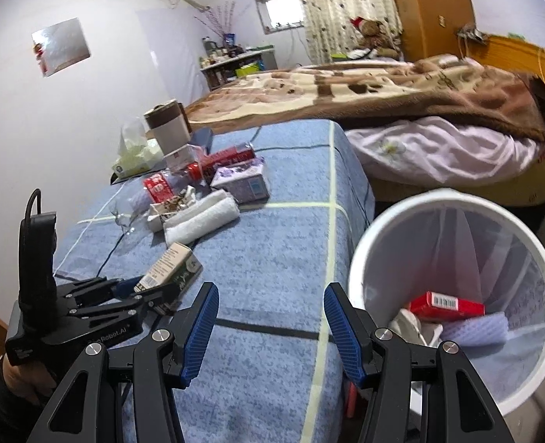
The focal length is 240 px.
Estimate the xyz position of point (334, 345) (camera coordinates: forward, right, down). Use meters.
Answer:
(0.159, 0.047, 0.092)

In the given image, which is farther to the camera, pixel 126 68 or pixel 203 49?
pixel 203 49

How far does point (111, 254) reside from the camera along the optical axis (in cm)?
31.1

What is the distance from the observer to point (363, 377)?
2.45 inches

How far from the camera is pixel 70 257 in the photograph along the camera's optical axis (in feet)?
1.125

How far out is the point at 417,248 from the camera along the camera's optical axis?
248mm

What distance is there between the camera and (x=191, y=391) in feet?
0.484

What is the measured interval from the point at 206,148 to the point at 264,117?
13.48 inches

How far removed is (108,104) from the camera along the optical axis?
1.228 meters

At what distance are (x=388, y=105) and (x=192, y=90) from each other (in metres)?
2.168

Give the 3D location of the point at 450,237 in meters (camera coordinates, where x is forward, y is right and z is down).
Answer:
(0.239, 0.222, 0.018)

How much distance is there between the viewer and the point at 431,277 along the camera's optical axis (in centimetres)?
26.2

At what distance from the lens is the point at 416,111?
1.609 feet

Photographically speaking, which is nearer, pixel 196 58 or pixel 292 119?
pixel 292 119

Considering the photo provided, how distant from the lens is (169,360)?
0.219ft

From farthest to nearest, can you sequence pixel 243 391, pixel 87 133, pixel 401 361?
pixel 87 133 → pixel 243 391 → pixel 401 361

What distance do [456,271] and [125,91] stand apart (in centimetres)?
201.4

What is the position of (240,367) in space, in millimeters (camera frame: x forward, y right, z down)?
(159, -24, 112)

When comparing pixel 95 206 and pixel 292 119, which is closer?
pixel 95 206

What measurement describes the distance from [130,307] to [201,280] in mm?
87

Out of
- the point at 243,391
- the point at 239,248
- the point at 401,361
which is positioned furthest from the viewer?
the point at 239,248

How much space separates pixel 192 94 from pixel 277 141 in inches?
84.53

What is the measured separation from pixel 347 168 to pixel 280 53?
2557 millimetres
